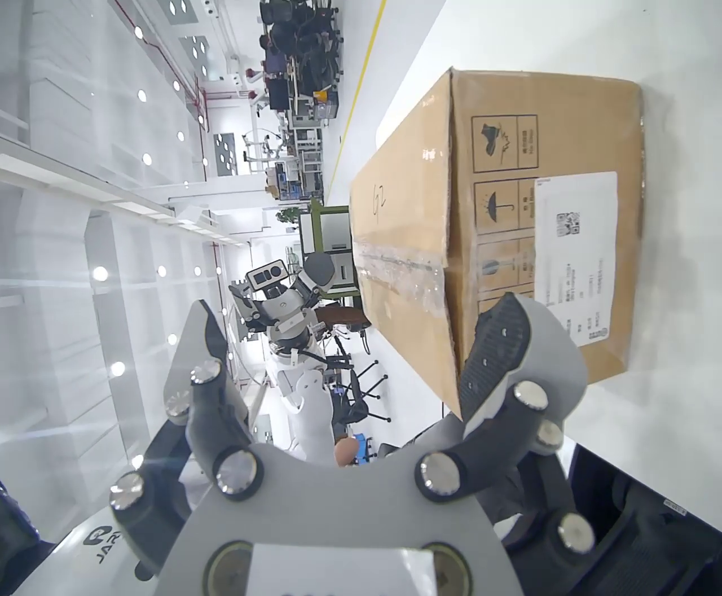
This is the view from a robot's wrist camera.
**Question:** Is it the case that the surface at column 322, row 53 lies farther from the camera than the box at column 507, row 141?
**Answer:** yes

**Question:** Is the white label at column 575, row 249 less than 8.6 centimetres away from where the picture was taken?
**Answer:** no

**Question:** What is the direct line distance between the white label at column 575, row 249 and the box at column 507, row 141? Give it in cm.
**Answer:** approximately 9.2 centimetres

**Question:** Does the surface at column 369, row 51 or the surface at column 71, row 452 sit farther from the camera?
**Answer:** the surface at column 71, row 452

